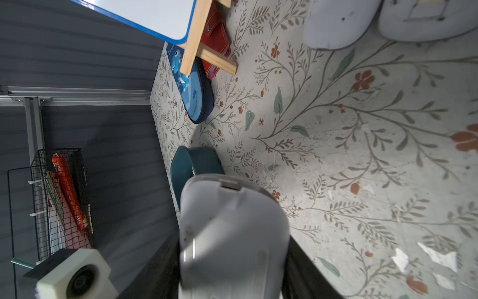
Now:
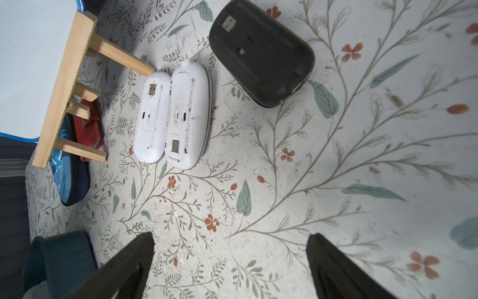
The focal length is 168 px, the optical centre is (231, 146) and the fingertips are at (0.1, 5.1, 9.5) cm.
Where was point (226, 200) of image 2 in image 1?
out of view
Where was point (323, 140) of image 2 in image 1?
out of view
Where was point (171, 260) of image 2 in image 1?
[346, 185]
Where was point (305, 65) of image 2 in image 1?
out of view
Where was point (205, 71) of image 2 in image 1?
out of view
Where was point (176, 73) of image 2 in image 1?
out of view
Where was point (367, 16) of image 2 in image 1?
out of view
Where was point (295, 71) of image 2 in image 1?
out of view
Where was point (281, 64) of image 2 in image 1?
out of view
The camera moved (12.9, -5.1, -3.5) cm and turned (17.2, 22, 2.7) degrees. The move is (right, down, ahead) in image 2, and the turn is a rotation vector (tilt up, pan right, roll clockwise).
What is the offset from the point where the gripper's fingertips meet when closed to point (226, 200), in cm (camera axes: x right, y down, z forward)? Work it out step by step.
Same point in image 1: out of view, so can't triangulate
Estimated depth ≈ 18.0 cm
Right of the camera ≈ -0.5 cm
Down from the camera ≈ 5.4 cm
From the fingertips = (right, down, depth) - fingertips = (-0.5, 5.4, 18.0) - (0.1, 5.1, 9.5) = (-0.6, 0.3, 8.5) cm
If I closed now, would that point be between the fingertips? no
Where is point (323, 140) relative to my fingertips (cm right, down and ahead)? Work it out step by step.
Same point in image 1: out of view, so can't triangulate
Estimated depth ≈ 13.6 cm
Right of the camera = (x - centre x) · depth / focal length = (323 - 231) · 13.6 / 168 = 7.4 cm
Down from the camera = (y - centre y) · depth / focal length = (140 - 146) · 13.6 / 168 = -0.5 cm
From the fingertips = (right, down, depth) - fingertips = (7.4, -0.5, 13.6) - (0.1, 5.1, 9.5) = (7.3, -5.6, 4.1) cm
If I closed now, would that point be between the fingertips? no
